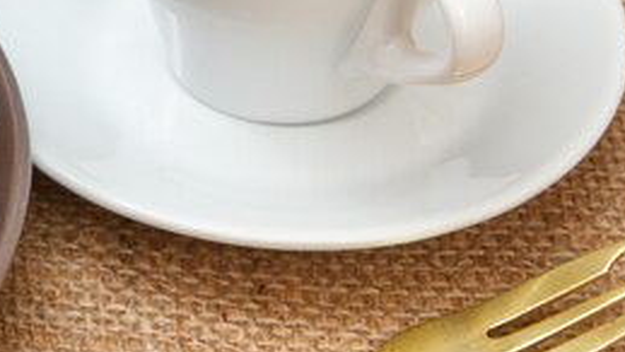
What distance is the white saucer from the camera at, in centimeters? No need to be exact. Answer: ~53 cm
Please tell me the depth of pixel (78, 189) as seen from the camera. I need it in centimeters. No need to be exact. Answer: ~51 cm
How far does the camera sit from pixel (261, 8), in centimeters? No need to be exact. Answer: ~51 cm
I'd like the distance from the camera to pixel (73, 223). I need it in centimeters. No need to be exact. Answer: ~53 cm
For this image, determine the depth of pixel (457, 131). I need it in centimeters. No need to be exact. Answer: ~53 cm
